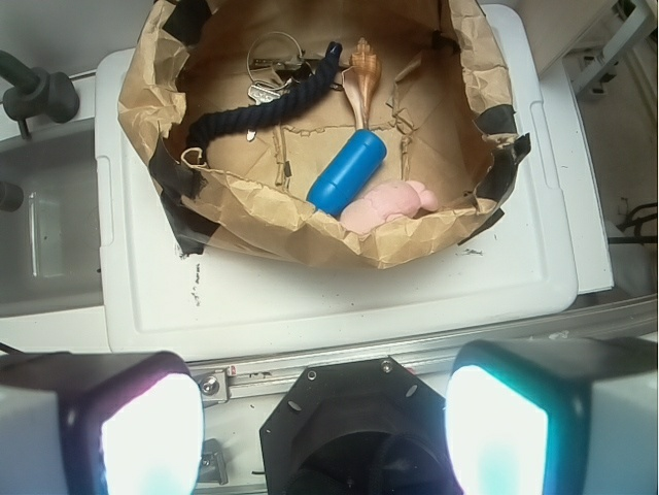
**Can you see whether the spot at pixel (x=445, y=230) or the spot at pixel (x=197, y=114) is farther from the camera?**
spot at pixel (x=197, y=114)

